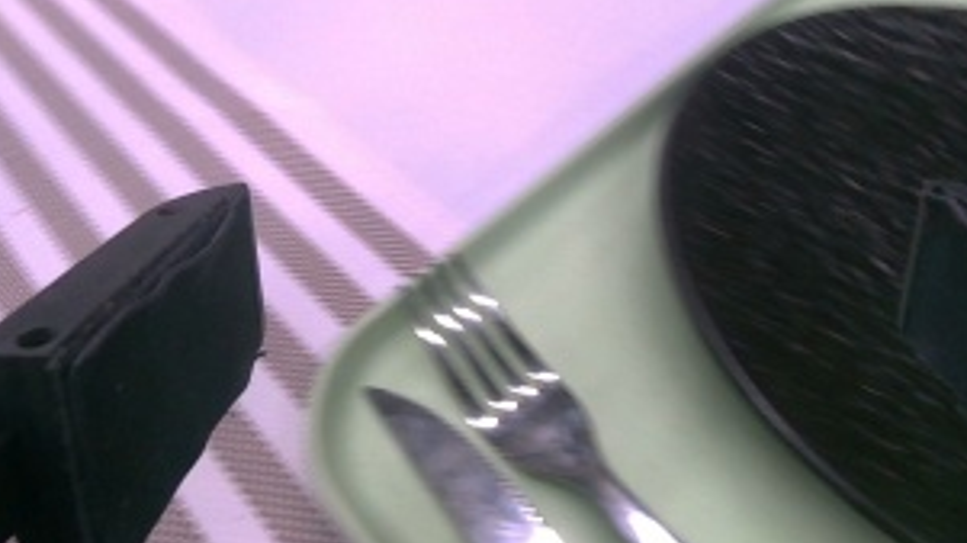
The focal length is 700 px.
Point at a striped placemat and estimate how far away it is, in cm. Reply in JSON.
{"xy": [40, 104], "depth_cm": 26.7}
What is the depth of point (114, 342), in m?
0.062
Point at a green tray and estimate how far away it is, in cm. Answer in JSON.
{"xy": [567, 258], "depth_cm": 21.1}
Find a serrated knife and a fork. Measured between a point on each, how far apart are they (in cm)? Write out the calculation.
Serrated knife: pixel (496, 515), depth ≈ 16.2 cm
Fork: pixel (518, 403), depth ≈ 18.0 cm
Offset across the image ≈ 2.1 cm
Depth offset = 18.0 − 16.2 = 1.8 cm
Total distance = √(offset across the image² + depth offset²) = √(2.1² + 1.8²) = 2.8 cm
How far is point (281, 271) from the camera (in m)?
0.212
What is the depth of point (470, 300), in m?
0.200
